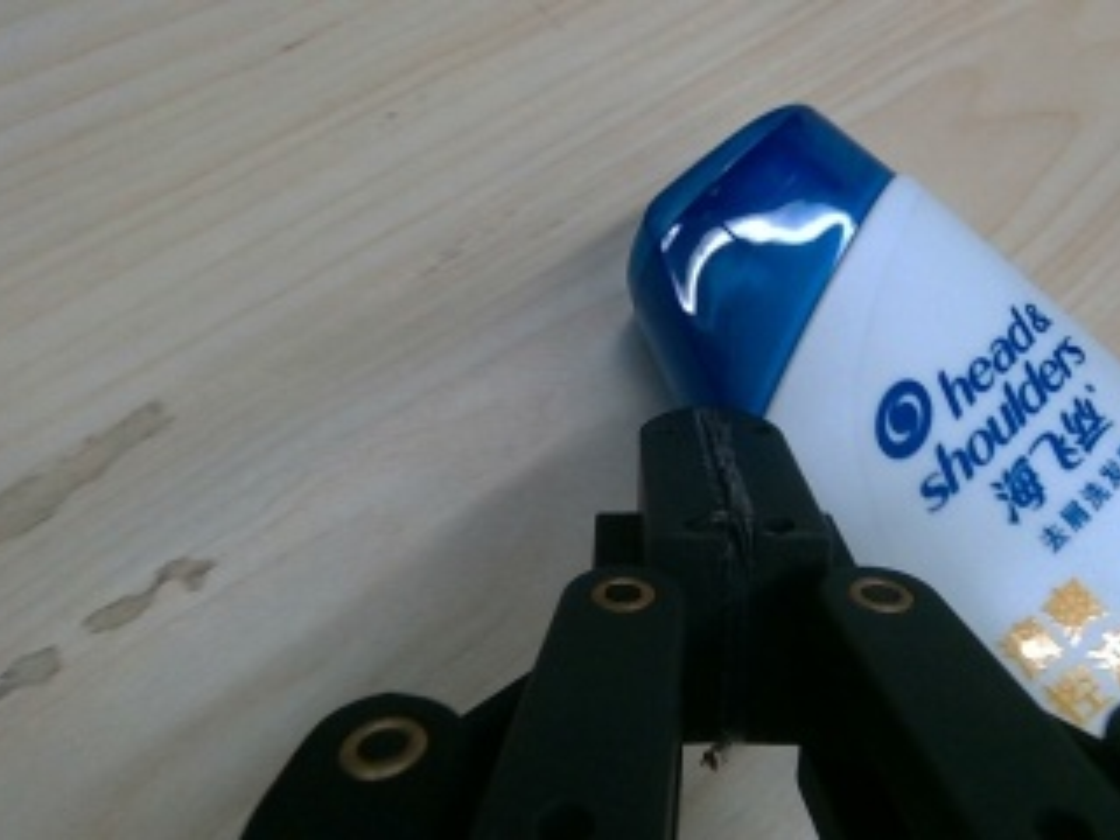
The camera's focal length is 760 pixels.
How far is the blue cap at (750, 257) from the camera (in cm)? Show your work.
Actual span ≈ 3.1 cm
Edges: (651, 204), (820, 295)
Span in the image = sqrt((820 - 651)^2 + (295 - 204)^2) = 192 px
Depth = focal length * actual span / span in the image = 760 * 3.1 / 192 = 12.3 cm
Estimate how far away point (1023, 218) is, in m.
0.155
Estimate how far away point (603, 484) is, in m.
0.128
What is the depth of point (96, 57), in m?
0.147
